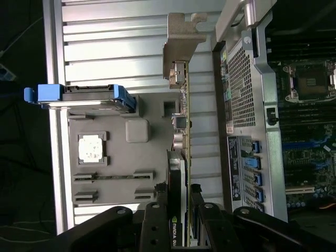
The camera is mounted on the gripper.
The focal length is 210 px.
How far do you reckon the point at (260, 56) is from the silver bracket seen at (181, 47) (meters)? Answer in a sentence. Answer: The distance from the point at (260, 56) to the silver bracket seen at (181, 47) is 0.155 metres.
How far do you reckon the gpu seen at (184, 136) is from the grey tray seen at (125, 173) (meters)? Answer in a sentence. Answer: The distance from the gpu seen at (184, 136) to the grey tray seen at (125, 173) is 0.266 metres.
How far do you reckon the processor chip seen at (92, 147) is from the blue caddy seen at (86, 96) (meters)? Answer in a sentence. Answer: The distance from the processor chip seen at (92, 147) to the blue caddy seen at (86, 96) is 0.155 metres.
